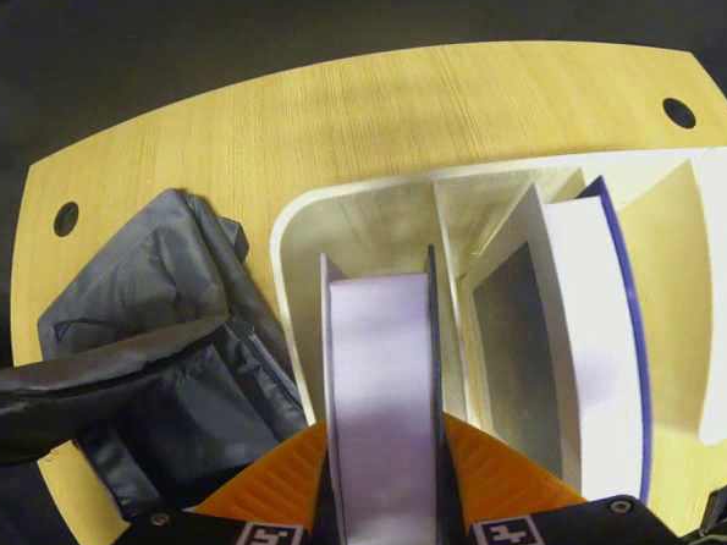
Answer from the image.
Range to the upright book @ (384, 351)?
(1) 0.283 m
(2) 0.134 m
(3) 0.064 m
2
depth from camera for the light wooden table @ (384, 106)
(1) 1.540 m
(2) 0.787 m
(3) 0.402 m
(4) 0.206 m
3
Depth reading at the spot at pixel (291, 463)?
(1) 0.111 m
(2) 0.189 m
1
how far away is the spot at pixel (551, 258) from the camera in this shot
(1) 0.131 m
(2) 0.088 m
1
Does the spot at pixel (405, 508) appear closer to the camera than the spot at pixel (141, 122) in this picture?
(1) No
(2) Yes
2
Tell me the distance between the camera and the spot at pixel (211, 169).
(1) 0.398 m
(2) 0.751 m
1
